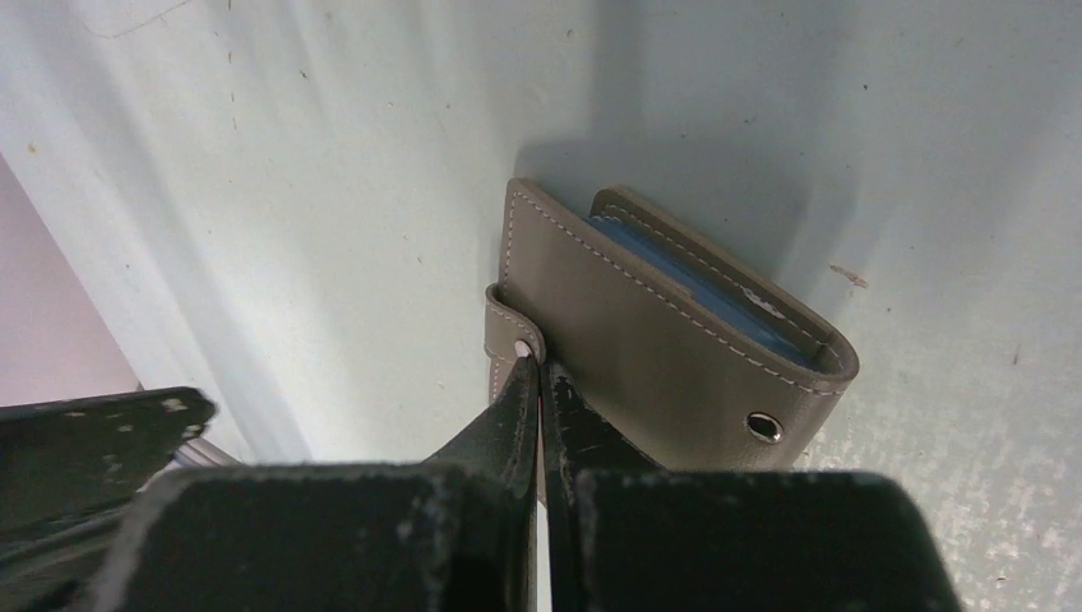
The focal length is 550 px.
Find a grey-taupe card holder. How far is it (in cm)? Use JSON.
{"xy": [701, 357], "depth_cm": 10.1}
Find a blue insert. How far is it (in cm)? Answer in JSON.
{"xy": [715, 300], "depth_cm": 10.4}
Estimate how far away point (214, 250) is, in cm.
21.5
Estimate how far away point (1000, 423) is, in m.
0.092
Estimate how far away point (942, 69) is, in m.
0.072
